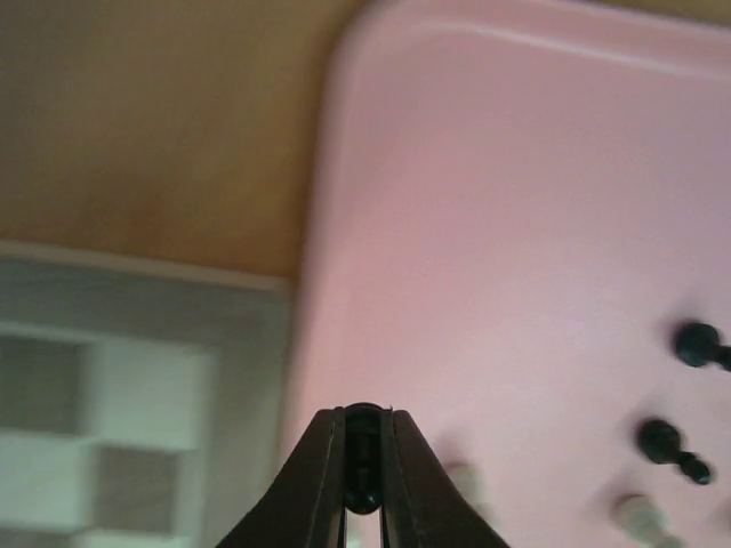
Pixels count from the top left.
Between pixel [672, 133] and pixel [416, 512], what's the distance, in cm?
15 cm
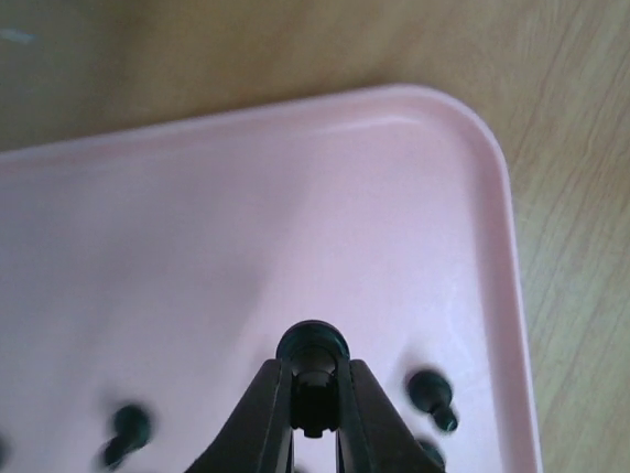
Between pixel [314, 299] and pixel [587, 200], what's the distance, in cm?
10 cm
